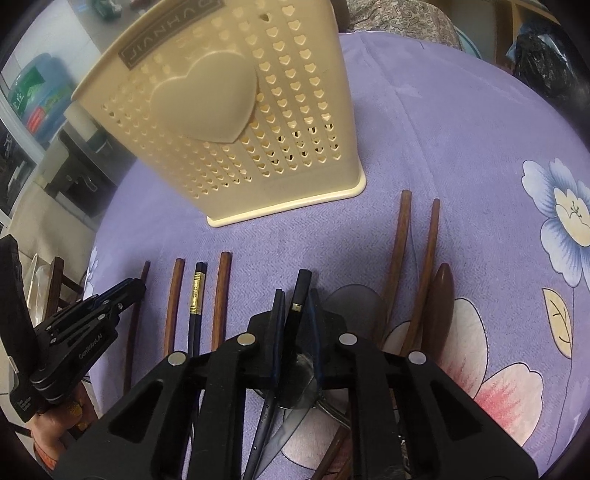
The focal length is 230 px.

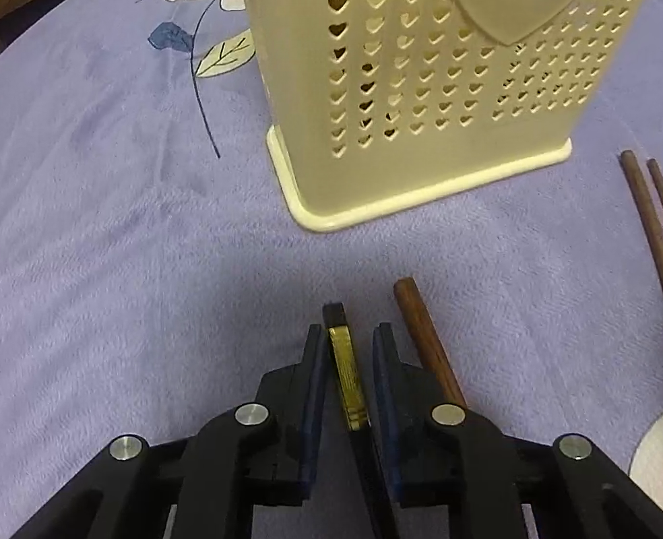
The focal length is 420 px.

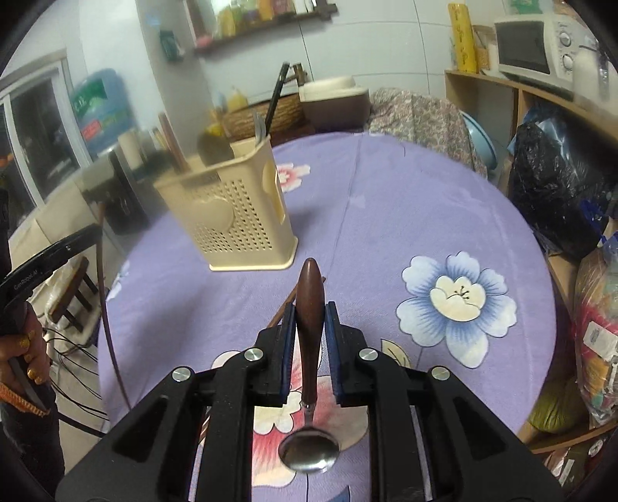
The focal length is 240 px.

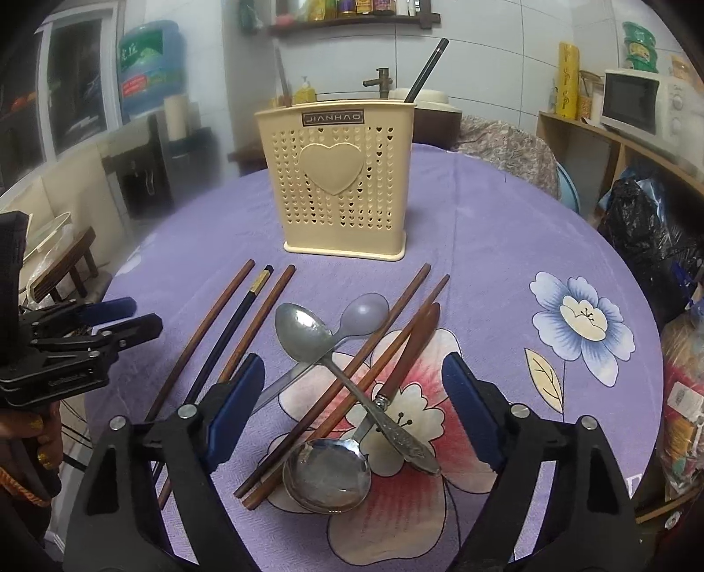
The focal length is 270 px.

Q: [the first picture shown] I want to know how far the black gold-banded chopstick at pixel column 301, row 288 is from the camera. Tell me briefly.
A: Roughly 12.8 cm.
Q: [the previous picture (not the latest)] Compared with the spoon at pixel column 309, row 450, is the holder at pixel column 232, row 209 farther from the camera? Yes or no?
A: yes
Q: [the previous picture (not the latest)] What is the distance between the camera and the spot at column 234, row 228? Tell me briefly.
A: Maybe 26.9 cm.
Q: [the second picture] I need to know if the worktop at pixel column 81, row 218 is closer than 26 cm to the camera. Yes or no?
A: yes
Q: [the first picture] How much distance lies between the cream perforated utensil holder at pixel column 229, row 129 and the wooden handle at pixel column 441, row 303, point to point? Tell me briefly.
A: Estimated: 13.9 cm.
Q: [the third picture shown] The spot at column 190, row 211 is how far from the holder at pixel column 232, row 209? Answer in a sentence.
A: I get 5.9 cm.
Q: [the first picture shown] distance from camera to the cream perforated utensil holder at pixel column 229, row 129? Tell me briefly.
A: 10.3 cm.
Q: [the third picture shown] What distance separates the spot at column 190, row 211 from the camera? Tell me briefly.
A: 25.5 cm from the camera.
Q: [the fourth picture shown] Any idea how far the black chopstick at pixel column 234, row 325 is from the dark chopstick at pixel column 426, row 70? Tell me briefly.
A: Straight line: 30.1 cm.
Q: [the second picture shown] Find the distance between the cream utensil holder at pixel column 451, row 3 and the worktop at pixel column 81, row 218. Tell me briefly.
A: About 16.4 cm apart.
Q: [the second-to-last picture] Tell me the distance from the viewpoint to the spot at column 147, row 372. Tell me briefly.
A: Roughly 22.0 cm from the viewpoint.
